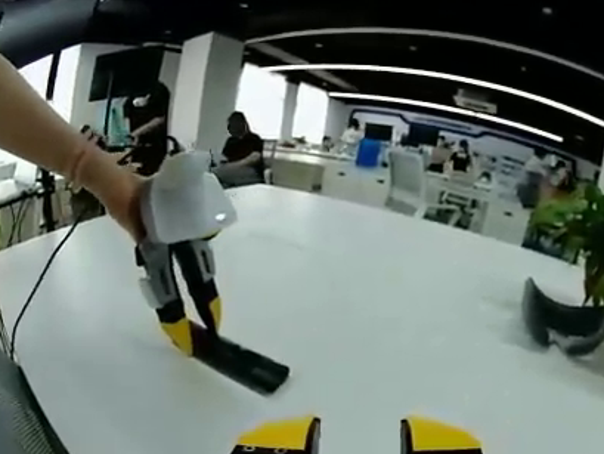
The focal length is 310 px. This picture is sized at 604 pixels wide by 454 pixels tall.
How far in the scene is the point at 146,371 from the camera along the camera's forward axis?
276 mm

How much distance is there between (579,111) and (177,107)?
5.521m

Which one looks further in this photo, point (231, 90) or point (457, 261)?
point (231, 90)

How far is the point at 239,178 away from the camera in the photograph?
261.6 cm

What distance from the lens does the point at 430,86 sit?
4319 mm

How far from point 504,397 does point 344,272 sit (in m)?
0.355

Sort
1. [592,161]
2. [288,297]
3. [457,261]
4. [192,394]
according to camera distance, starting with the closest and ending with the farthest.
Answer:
[192,394]
[288,297]
[457,261]
[592,161]

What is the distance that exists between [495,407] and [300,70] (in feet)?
17.511

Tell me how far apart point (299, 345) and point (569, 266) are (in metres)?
0.994

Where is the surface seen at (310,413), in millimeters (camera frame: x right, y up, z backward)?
(3, -169, -250)

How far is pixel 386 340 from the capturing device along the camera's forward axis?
1.207ft

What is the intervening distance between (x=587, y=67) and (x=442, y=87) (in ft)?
8.083

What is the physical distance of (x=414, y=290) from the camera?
51.2 centimetres

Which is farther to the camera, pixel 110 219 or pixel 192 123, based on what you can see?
pixel 192 123

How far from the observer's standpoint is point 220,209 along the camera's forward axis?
0.271 meters

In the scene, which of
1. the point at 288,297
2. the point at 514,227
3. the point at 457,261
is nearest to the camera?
the point at 288,297

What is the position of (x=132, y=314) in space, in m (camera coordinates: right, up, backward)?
(-0.238, -0.109, -0.373)

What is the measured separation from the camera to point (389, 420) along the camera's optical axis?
0.790 feet

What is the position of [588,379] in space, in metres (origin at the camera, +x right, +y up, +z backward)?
(0.397, -0.204, -0.258)

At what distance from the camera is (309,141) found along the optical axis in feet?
16.085

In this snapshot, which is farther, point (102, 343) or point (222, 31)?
point (222, 31)

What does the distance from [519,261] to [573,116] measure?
4500mm

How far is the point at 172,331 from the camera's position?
29.5 centimetres
